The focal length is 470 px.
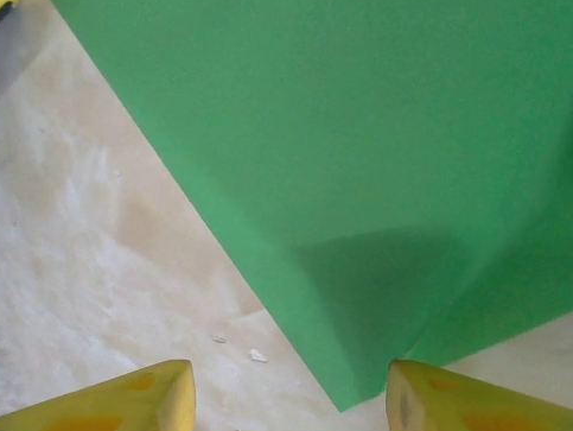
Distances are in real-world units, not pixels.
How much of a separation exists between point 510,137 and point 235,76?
2.41 inches

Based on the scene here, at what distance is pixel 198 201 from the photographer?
0.426 feet

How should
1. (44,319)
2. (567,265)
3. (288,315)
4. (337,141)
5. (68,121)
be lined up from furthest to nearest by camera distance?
(44,319)
(68,121)
(288,315)
(337,141)
(567,265)

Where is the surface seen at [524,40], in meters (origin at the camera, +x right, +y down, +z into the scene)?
(0.036, -0.026, 0.070)

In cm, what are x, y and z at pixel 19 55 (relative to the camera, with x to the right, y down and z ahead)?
(-9.8, -5.9, 16.8)

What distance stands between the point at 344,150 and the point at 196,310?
0.08m

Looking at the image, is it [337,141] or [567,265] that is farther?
[337,141]

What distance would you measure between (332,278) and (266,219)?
0.02 meters

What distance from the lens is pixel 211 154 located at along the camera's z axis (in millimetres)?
121

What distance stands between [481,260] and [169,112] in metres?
0.09

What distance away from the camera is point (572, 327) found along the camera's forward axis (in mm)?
79

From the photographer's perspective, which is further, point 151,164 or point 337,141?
point 151,164

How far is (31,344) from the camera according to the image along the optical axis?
264 millimetres

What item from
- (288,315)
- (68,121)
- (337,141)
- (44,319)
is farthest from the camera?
(44,319)

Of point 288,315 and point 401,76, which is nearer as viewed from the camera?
point 401,76

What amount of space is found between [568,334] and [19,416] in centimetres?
8.9

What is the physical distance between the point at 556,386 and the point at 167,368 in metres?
0.07

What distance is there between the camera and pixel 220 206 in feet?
0.41

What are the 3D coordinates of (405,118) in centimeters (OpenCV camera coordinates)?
(2.2, -1.8, 8.5)

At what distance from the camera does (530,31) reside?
0.226 ft

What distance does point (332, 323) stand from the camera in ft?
0.37

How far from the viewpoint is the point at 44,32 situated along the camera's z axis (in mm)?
153

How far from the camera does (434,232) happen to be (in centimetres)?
8.9
